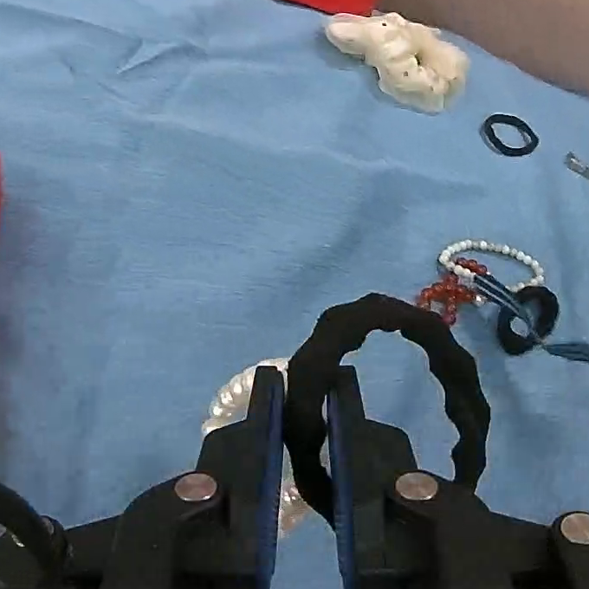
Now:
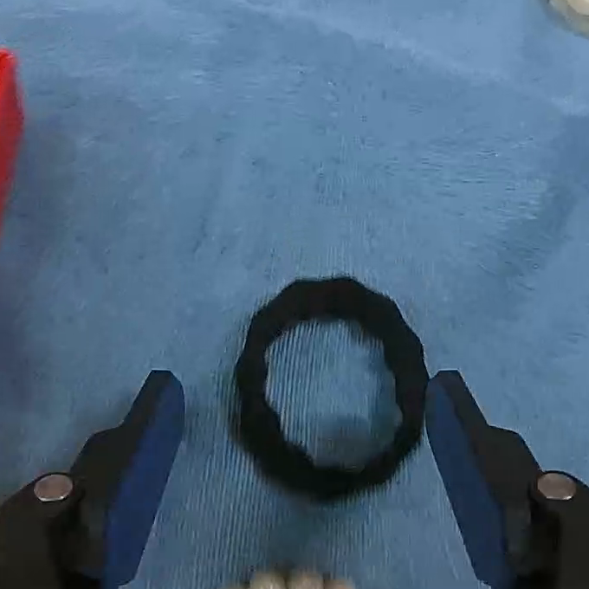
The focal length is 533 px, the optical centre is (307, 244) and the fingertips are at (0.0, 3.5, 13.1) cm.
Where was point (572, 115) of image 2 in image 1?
[375, 171]
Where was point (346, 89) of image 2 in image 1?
[202, 171]
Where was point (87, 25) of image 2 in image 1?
[33, 131]
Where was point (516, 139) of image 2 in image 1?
[322, 192]
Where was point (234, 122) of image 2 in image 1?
[129, 197]
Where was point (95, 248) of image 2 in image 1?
[48, 272]
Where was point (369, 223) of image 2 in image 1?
[210, 257]
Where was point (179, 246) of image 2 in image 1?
[98, 275]
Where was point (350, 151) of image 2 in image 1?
[200, 212]
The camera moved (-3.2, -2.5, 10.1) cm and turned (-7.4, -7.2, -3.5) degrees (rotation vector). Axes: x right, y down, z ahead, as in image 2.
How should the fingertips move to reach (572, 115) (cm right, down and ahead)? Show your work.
Match in image 1: (375, 171)
Lens distortion: too large to triangulate
Depth by eye ≈ 21.8 cm
Right of the camera ≈ 12.1 cm
Down from the camera ≈ -5.9 cm
Offset = (right, down, depth) − fingertips = (12.1, -5.9, 21.8) − (0.0, 3.5, 13.1) = (12.1, -9.4, 8.7) cm
Would closing now pinch that exact spot? no
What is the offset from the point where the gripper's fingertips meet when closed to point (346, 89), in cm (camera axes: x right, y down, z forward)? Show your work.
Match in image 1: (202, 171)
Lens distortion: small
With the camera's turn undone = (202, 171) rotated by (7.4, 7.2, 3.5) degrees = (275, 97)
Shift in x = 275 − 346 = -71 px
Pixels from centre = 275 − 307 = -32 px
Depth = (focal length × move right − pixels from centre × move ahead) / shift = (533 × (-3.2) − (-32) × 10.1) / (-71) = (-1705.6 − (-323.2)) / (-71) = -1382.4 / (-71) = 19.5 cm
Right of the camera ≈ 1.5 cm
Down from the camera ≈ -5.9 cm
Offset = (right, down, depth) − fingertips = (1.5, -5.9, 19.5) − (0.0, 3.5, 13.1) = (1.5, -9.4, 6.4) cm
Would closing now pinch that exact spot? no
